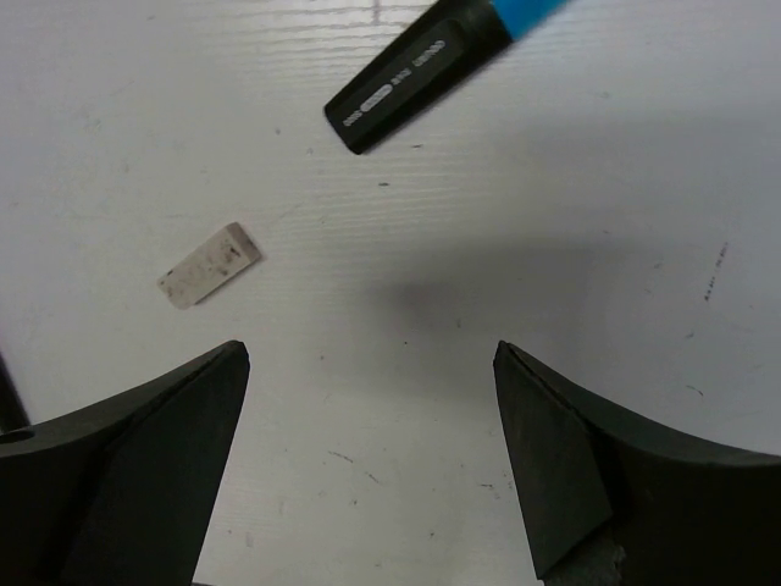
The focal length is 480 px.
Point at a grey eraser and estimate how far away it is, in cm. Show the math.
Location: (228, 250)
Edges: (195, 249), (220, 285)
Size in the image = √((220 - 195)² + (285 - 249)²) = 44 px
Actual size ≈ 2.1 cm
Depth = focal length · actual size / size in the image = 480 · 2.1 / 44 = 22.9 cm
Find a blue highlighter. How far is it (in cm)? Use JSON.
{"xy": [457, 36], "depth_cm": 16.5}
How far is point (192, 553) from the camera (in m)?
0.110
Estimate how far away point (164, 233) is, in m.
0.240
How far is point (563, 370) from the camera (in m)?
0.226
